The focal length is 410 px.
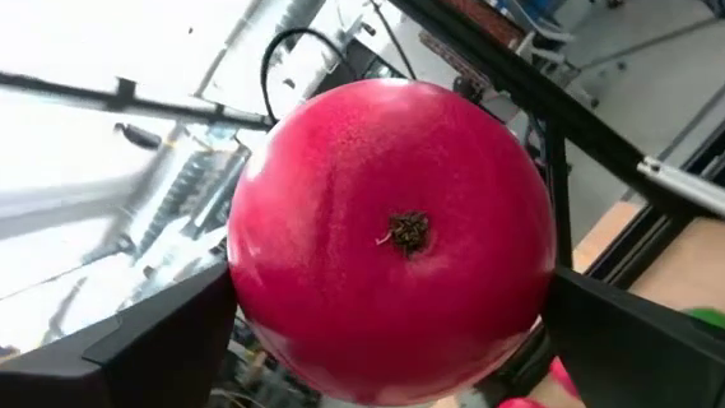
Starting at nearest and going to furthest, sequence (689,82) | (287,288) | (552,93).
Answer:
(287,288) < (552,93) < (689,82)

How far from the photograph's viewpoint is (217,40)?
4056mm

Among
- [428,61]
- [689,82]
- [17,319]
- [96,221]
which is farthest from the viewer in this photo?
[428,61]

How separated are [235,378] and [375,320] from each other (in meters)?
5.448

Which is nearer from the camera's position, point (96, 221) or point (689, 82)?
point (689, 82)

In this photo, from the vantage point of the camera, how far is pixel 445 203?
0.085 meters

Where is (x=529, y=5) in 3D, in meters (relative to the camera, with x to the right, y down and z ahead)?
(2.309, -2.742, 5.821)

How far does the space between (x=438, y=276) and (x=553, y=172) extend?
1.794ft

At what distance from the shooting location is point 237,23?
13.931 feet

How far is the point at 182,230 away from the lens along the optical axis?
5519mm

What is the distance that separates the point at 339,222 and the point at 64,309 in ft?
18.423

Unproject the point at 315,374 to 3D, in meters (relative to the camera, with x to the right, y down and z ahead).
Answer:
(-0.011, 0.038, 0.091)

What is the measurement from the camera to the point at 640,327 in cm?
7.4

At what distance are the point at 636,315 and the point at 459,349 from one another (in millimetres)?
33

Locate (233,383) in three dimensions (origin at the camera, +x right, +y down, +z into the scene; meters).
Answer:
(-1.546, 2.150, 4.821)

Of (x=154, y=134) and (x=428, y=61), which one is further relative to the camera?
(x=428, y=61)

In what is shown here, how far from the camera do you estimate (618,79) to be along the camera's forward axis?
11.833ft

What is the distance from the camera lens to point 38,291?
13.393ft

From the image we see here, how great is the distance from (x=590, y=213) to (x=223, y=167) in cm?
452.4

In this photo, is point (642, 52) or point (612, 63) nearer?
point (642, 52)

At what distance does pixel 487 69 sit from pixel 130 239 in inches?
211.40

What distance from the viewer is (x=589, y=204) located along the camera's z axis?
261.5 cm

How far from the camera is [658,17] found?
372.1 centimetres
